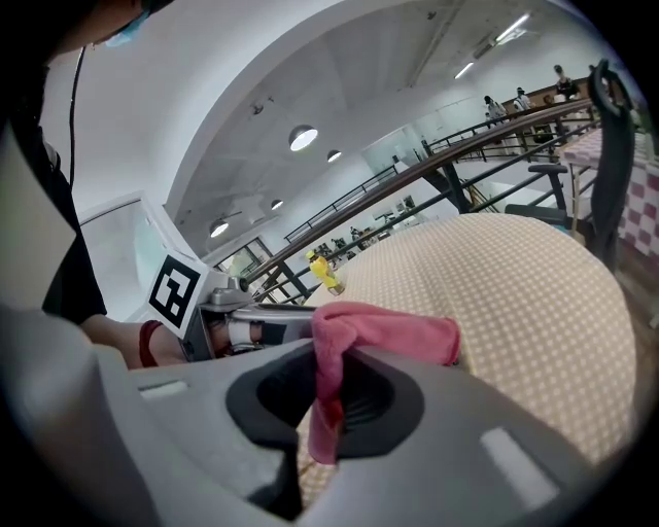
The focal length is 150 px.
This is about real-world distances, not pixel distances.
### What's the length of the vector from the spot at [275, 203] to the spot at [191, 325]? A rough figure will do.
7005 millimeters

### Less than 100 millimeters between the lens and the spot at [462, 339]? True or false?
false

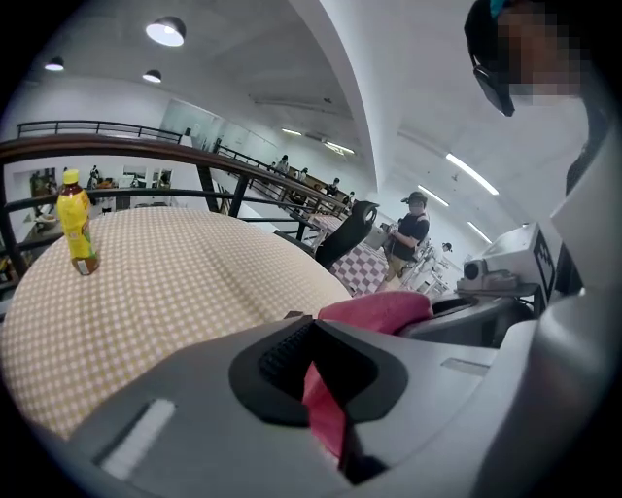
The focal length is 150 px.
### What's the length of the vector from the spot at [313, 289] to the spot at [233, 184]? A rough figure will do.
5511 millimeters

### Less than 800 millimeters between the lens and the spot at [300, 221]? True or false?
false

